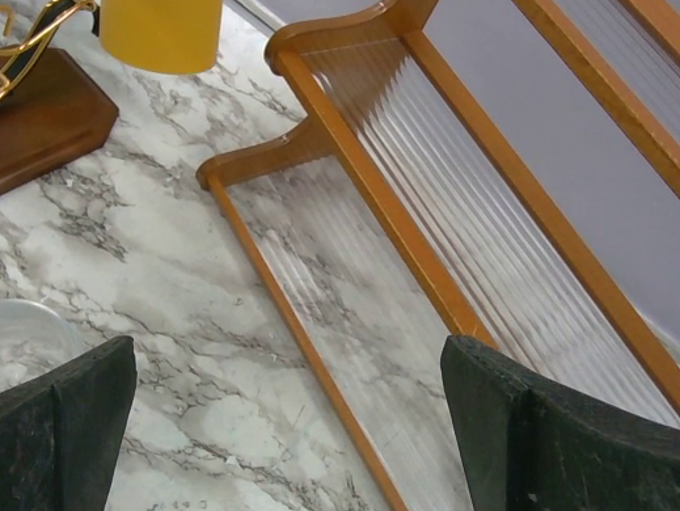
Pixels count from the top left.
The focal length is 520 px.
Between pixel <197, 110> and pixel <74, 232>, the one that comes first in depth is pixel <74, 232>.
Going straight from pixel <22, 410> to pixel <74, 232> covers 0.385 m.
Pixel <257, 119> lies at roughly 0.557 m from the camera.
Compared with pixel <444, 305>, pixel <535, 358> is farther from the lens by 0.202 m.
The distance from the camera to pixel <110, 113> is 0.486 m.
